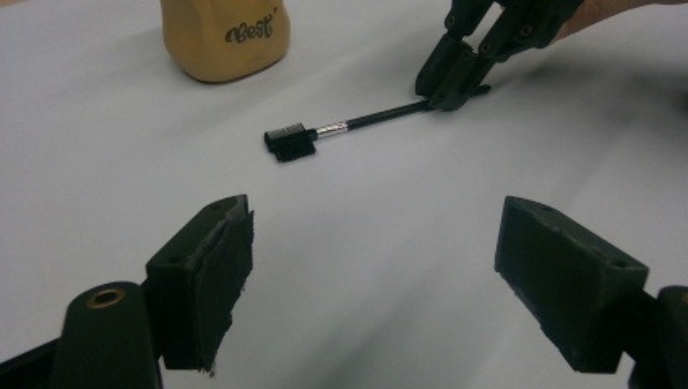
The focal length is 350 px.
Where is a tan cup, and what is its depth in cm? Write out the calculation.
Location: (226, 36)
Edge pixels: (164, 41), (288, 41)
Size in pixels = 288 - 164 = 124 px
Real size ≈ 8.0 cm
Distance = focal length × real size / size in pixels = 350 × 8.0 / 124 = 22.6 cm
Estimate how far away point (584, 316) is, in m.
0.070
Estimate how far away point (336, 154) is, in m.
0.209
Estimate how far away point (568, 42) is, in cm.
30.6
